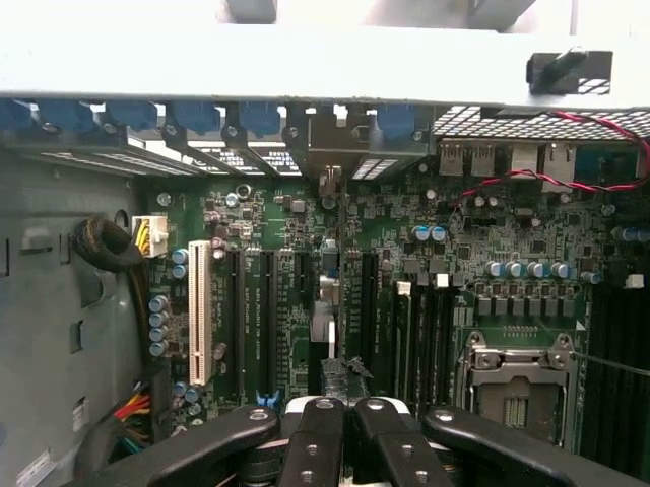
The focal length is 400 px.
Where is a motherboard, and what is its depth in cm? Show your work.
Pixel: (448, 296)
Opposite edges: (150, 282), (592, 306)
Apparent span = sqrt((592 - 150)**2 + (306 - 282)**2) = 443 px
Actual span ~ 27.5 cm
Distance from the camera = focal length * actual span / apparent span = 400 * 27.5 / 443 = 24.8 cm
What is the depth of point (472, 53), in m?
0.090
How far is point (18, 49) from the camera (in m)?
0.090
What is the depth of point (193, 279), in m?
0.232
